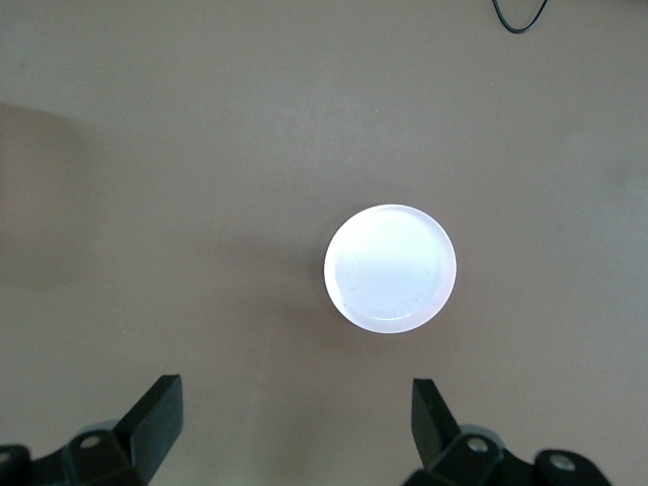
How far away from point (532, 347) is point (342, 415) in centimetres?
30.9

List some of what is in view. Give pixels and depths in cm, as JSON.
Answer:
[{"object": "pink plate", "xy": [390, 267], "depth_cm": 56.7}]

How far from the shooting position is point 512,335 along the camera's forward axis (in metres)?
0.590

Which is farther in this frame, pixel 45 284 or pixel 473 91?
pixel 45 284

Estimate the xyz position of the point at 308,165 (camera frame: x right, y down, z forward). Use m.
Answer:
(-0.026, -0.112, 0.556)

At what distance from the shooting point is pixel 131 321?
0.593m

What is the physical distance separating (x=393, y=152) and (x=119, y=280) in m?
0.445

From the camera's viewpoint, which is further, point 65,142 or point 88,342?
point 88,342

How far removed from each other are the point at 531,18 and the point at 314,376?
0.595m

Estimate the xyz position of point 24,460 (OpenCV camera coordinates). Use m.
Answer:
(-0.079, 0.057, 0.103)

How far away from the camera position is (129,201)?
0.567 m

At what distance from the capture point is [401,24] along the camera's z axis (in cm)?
53.1

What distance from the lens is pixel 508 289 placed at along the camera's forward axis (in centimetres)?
58.0

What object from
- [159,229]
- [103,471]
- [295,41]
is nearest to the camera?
[103,471]

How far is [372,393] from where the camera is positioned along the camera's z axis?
60.5 cm

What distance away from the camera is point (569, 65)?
0.535 metres

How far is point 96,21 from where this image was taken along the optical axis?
0.532 m

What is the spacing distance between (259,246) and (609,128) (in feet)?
1.718
